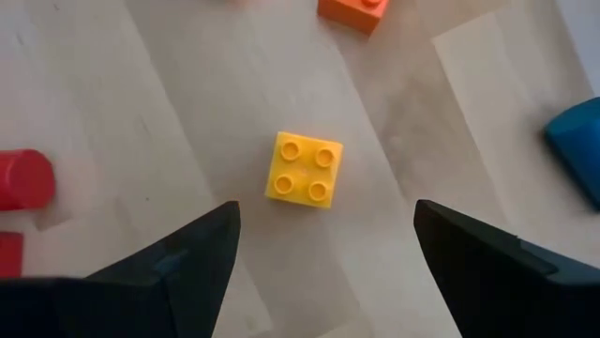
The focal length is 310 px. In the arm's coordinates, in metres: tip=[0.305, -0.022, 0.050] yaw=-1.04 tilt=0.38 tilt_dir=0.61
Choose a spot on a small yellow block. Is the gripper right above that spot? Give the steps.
Small yellow block: pixel (305, 169)
Spot straight below the gripper: (324, 210)
Error right in the picture ≈ -0.009 m
Error up in the picture ≈ 0.019 m
Picture right, in the arm's axes = (cos(yaw), sin(yaw)) = (cos(-1.04), sin(-1.04)) = (0.506, -0.862)
Picture up, in the arm's axes = (-sin(yaw), cos(yaw)) = (0.862, 0.506)
Move = error right × picture right + error up × picture up = -0.009 × (0.506, -0.862) + 0.019 × (0.862, 0.506) = (0.012, 0.017) m
Goal = tip + move = (0.305, -0.022) + (0.012, 0.017) = (0.317, -0.005) m
Distance to move = √(0.012² + 0.017²) = 0.021 m
Lined up (within 0.02 m)? 0.021 ≥ 0.02, so no
